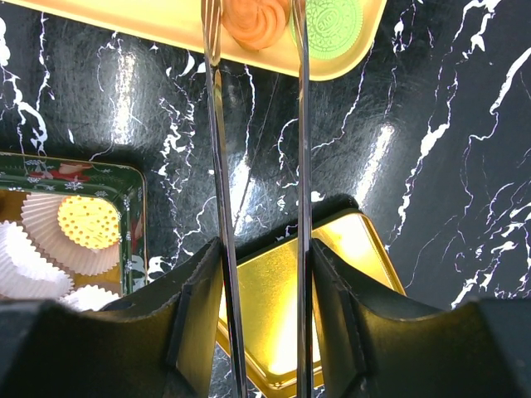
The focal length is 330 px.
[request] The green cookie at (330, 21): move left or right to align with the gripper?
[A] left
[B] right
[reply] A
[request] Does the distance from the fingertips to the orange flower-shaped cookie at (256, 21), in a straight line, come to at most 300 millimetres?
[A] No
[B] Yes
[reply] B
